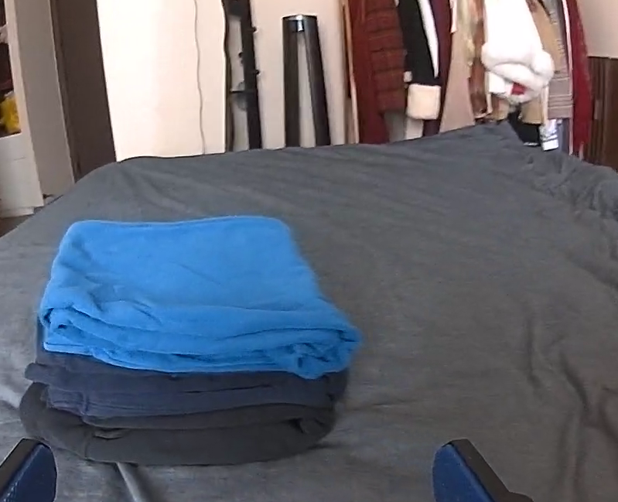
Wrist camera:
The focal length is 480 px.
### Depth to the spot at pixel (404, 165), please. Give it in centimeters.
131.4 centimeters

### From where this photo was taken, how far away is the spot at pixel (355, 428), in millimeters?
385 millimeters

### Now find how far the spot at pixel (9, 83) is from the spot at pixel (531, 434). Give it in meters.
2.716 meters

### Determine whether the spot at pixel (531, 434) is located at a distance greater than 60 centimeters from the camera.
no

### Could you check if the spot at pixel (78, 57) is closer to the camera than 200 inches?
yes

